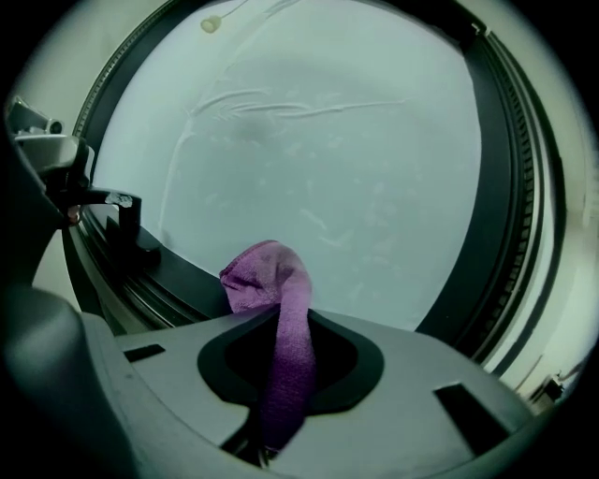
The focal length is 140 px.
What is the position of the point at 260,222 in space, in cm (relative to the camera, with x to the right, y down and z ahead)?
(-4.0, -1.6, 13.9)

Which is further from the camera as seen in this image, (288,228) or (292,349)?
(288,228)

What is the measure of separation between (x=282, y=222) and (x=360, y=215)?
0.260 ft

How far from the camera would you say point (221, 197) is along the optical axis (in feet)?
0.444

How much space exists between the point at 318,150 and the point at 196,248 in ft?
0.571

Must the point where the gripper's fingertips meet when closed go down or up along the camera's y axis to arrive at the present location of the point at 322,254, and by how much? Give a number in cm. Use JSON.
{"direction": "up", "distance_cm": 3.6}

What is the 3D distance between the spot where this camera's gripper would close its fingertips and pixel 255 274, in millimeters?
44

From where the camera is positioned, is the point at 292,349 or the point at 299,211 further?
the point at 299,211

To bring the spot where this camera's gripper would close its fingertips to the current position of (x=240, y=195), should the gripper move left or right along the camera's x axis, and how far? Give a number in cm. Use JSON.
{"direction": "left", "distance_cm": 5.5}

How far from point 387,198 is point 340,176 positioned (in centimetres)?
5.5

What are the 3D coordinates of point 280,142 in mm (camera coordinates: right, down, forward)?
(-20, -96, 125)

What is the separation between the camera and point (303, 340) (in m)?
0.083

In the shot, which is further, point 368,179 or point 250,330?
point 368,179

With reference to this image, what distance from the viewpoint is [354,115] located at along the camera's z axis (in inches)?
4.58

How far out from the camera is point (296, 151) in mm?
126

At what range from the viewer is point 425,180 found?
0.125 meters

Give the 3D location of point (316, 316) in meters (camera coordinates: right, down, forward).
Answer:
(0.011, 0.054, 0.089)

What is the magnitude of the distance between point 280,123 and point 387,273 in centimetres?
20.0

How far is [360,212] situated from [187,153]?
0.209 metres

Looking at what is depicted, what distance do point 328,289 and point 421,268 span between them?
4.83 inches

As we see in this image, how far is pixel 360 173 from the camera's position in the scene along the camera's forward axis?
0.128 meters

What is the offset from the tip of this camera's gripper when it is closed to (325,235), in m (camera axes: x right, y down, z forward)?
(0.032, -0.056, 0.033)

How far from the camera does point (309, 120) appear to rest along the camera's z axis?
0.119 metres

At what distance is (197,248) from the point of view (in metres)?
0.146

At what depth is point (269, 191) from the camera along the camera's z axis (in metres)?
0.133
